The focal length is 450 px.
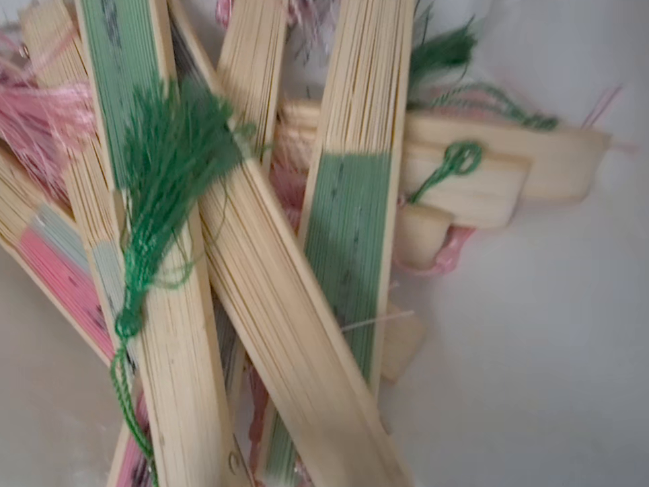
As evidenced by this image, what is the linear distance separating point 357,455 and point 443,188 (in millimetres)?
90

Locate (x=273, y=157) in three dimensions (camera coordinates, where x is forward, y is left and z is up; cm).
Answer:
(17.1, 2.0, 3.0)

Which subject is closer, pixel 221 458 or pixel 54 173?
pixel 221 458

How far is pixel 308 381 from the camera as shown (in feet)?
0.427

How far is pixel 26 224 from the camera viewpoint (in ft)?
0.522

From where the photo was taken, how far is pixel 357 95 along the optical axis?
16.6 centimetres

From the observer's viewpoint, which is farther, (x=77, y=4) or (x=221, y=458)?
(x=77, y=4)

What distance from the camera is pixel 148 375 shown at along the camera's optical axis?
0.405ft

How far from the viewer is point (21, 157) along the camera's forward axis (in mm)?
162

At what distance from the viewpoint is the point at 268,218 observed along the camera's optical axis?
0.141 m

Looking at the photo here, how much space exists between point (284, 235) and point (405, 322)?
53 mm

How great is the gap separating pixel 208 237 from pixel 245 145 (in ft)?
0.104

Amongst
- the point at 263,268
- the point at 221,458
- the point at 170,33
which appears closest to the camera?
the point at 221,458

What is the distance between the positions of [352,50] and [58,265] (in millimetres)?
131

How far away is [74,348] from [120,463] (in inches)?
2.36

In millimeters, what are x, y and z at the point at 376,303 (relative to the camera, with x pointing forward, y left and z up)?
(151, -15, -18)

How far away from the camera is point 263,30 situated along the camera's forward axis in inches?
6.99

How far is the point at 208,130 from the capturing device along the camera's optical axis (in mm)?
143

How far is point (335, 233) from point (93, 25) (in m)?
0.112

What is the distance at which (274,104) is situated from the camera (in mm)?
169

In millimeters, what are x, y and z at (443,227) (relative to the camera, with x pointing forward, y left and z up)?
(173, -39, 4)

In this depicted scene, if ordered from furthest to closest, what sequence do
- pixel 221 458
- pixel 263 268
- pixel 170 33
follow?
pixel 170 33 > pixel 263 268 > pixel 221 458
